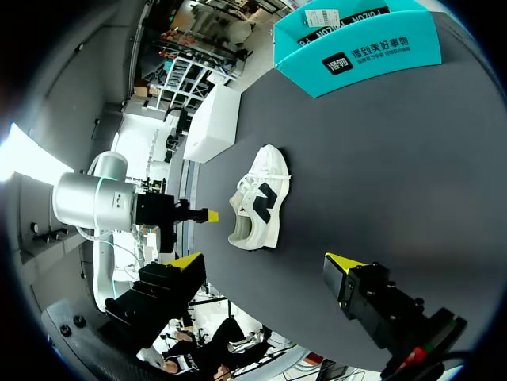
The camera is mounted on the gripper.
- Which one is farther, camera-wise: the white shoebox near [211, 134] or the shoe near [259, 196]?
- The white shoebox
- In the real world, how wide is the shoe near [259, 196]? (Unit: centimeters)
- 11.8 cm
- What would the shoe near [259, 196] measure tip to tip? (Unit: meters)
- 0.279 m
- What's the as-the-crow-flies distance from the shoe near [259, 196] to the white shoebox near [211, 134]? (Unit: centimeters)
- 38.6 cm
